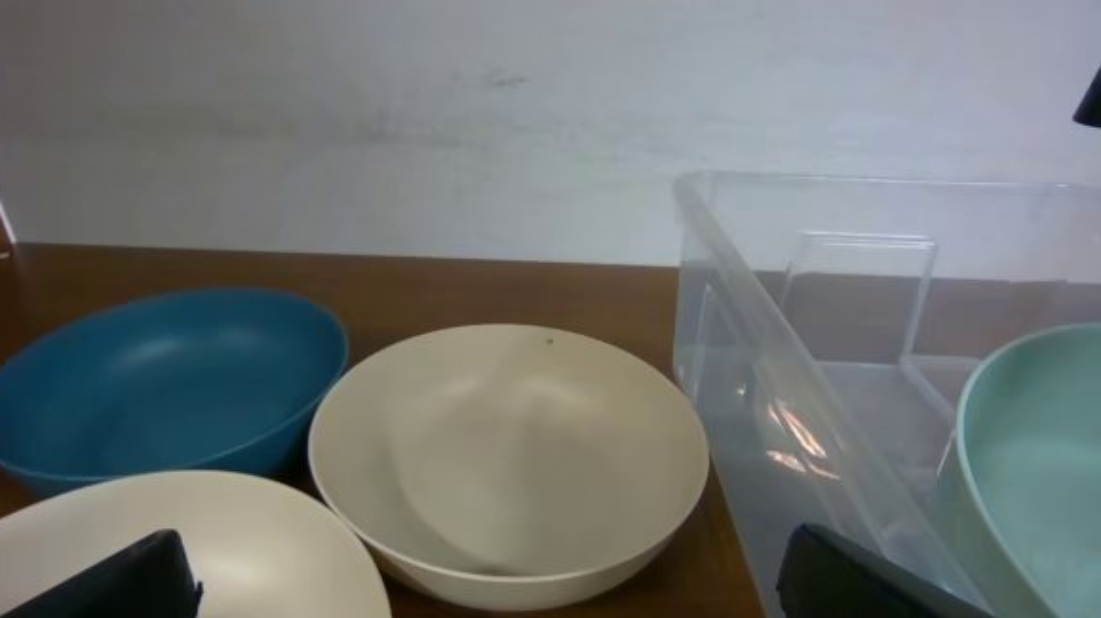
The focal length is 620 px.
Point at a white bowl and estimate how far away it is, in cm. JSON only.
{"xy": [512, 445], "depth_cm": 37.2}
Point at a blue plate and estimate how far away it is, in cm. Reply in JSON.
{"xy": [177, 383], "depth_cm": 42.6}
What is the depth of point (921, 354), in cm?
42.5
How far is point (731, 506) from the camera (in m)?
0.313
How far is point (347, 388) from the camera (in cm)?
34.0
